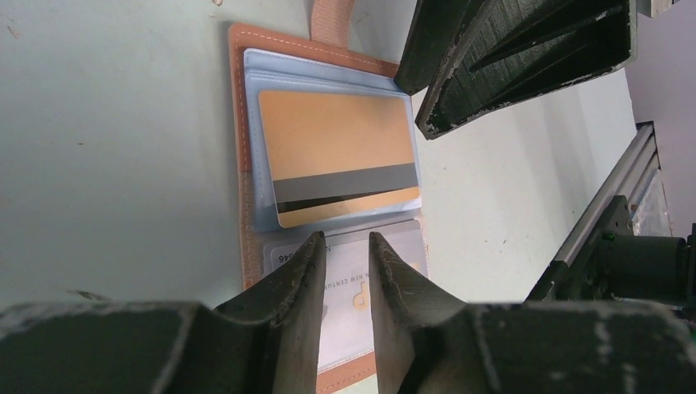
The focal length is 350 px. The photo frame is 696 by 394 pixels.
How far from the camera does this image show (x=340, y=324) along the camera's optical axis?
158mm

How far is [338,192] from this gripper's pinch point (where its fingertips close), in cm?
2.1

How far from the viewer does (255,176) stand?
0.14 meters

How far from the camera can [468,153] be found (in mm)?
239

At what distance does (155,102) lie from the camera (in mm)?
124

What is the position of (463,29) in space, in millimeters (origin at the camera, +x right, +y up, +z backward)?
(42, 62, -129)

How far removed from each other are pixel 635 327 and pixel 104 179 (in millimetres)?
135

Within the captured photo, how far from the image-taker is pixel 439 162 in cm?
21.9

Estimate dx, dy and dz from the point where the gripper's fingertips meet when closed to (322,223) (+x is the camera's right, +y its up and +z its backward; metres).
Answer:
(-0.010, 0.007, -0.003)

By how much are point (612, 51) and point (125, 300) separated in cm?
19.2

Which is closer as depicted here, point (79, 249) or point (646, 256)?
point (79, 249)

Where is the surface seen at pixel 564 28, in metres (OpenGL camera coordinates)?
(0.076, 0.060, -0.124)

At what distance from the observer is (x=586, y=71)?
0.435 feet

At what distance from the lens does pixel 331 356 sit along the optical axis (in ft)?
0.51

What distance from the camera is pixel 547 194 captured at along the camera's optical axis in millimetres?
310

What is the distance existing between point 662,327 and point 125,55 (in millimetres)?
149

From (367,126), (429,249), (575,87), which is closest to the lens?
(367,126)

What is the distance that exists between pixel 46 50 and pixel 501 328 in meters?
0.14

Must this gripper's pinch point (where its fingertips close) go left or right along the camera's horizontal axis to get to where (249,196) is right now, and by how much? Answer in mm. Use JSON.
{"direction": "left", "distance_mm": 38}

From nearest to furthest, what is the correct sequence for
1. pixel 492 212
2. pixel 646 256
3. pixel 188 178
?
pixel 188 178, pixel 492 212, pixel 646 256

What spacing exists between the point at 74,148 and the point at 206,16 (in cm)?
6.8

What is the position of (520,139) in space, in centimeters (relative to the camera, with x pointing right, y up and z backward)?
(13.9, 4.7, -28.5)

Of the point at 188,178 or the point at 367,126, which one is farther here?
the point at 367,126

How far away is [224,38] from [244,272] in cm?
9.3

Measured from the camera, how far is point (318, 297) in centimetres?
11.6

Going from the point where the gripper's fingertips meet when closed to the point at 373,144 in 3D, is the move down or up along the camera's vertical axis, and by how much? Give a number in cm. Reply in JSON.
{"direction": "up", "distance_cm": 4.3}

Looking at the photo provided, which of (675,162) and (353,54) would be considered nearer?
(353,54)
